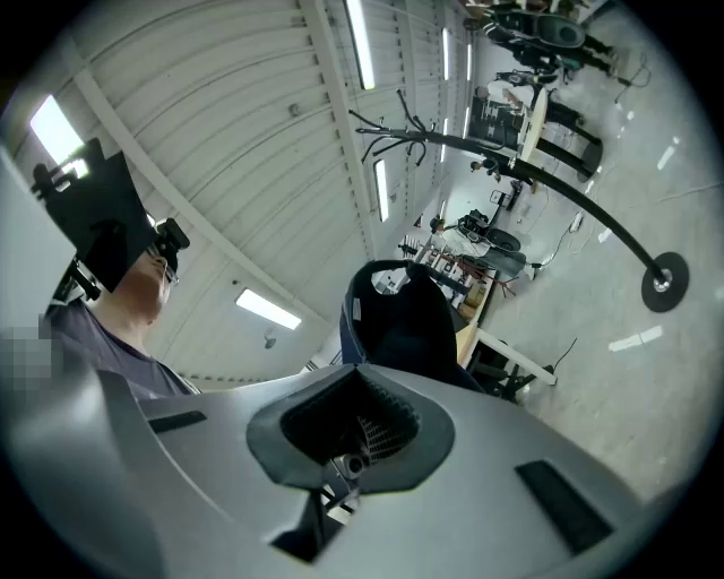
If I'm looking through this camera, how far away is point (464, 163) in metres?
Approx. 4.46 meters
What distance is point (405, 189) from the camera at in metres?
Approx. 3.76 meters
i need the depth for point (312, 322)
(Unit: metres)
Approx. 3.24 meters
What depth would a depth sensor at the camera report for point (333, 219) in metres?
Approx. 2.49 meters
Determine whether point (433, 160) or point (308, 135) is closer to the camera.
Point (308, 135)
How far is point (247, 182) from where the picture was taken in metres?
Approx. 1.28 meters
